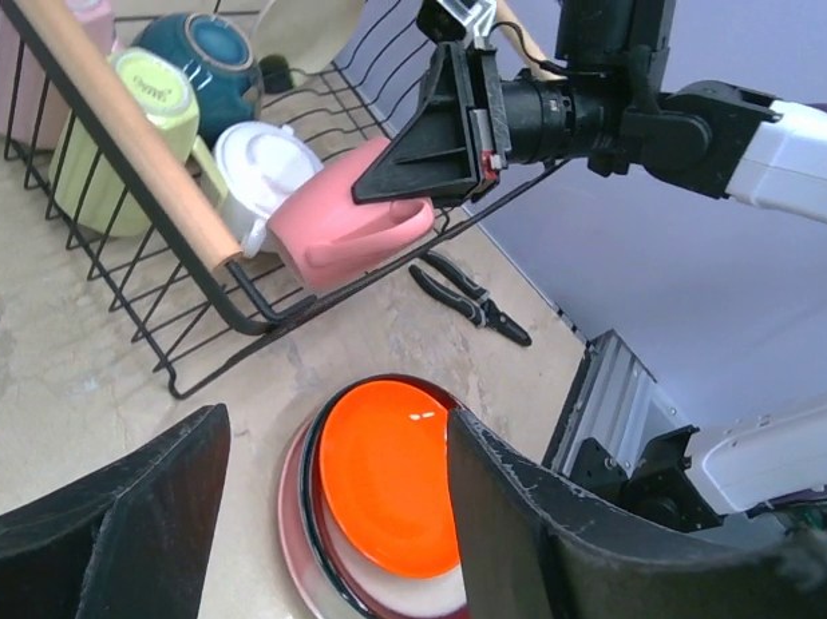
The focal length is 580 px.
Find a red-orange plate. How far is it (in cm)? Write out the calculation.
Pixel: (383, 453)
Edge pixels: (379, 382), (393, 572)
Size in the image = √((393 - 379)² + (572 - 382)²) = 191 px
Real size ≈ 14.3 cm
Distance from the camera = focal length × real size / size in the image = 580 × 14.3 / 191 = 43.4 cm
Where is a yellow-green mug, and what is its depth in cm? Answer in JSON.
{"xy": [158, 86], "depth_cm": 36.0}
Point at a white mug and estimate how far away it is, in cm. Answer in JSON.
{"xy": [264, 161], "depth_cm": 46.5}
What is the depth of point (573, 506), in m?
0.084
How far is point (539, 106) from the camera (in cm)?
38.8
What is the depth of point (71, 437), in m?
0.371
